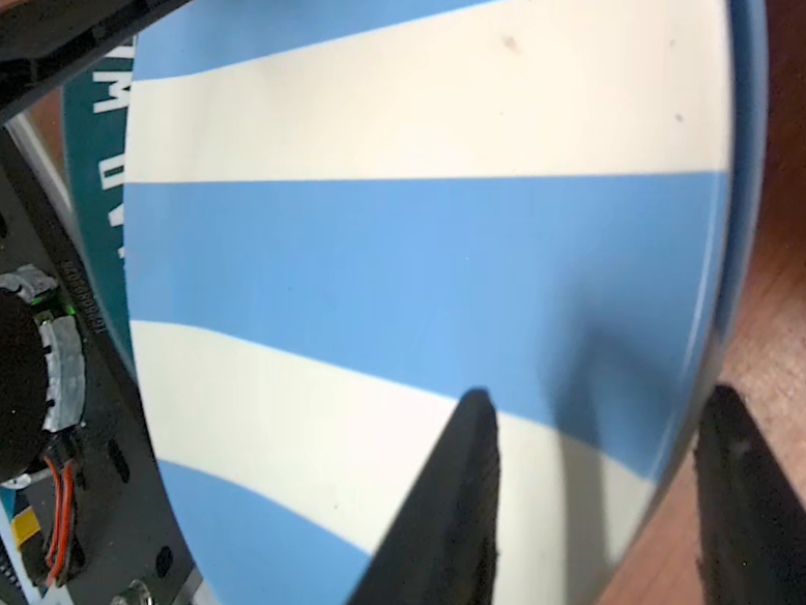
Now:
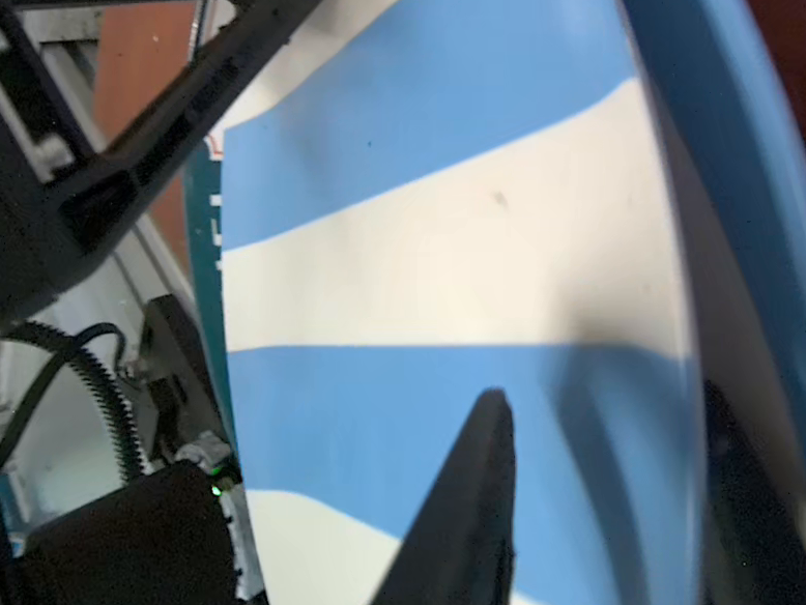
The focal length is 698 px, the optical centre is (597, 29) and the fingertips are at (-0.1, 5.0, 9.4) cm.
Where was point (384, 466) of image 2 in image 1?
[309, 295]
